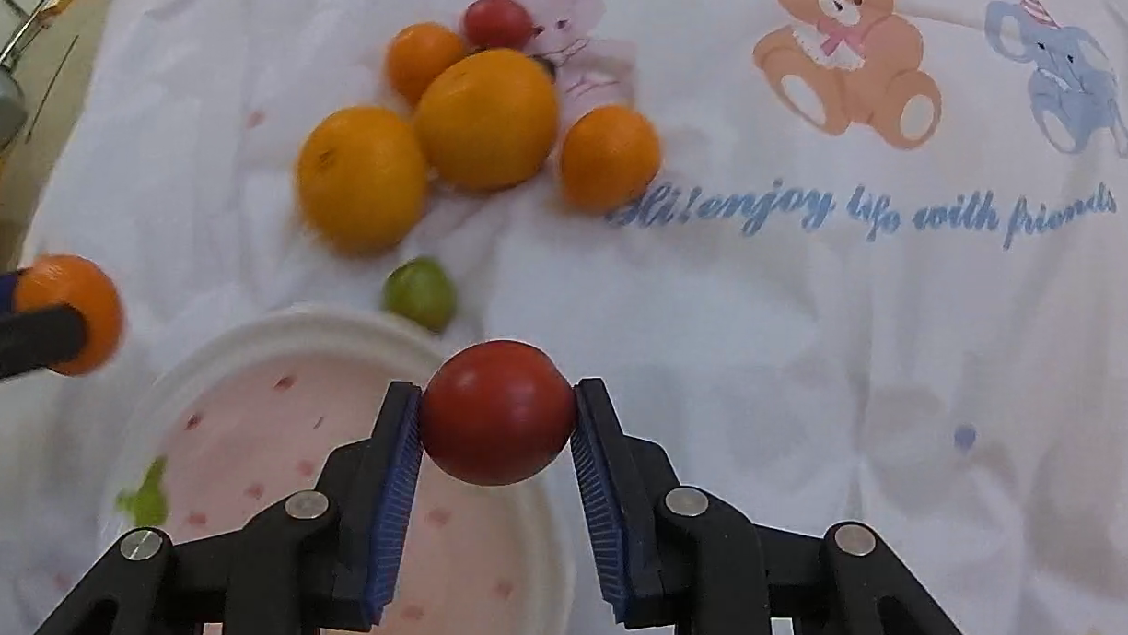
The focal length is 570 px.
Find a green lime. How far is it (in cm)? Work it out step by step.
Pixel: (419, 291)
Edge pixels: (388, 275), (458, 307)
Apparent size = √((458 − 388)² + (307 − 275)²) = 77 px
Actual size ≈ 3.1 cm
Depth = focal length × actual size ÷ apparent size = 570 × 3.1 ÷ 77 = 22.9 cm
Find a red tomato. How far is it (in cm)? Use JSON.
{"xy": [499, 411], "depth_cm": 10.6}
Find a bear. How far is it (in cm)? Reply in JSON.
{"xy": [843, 47], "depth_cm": 23.6}
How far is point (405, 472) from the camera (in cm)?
9.7
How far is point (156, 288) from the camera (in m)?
0.255
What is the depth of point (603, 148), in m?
0.216
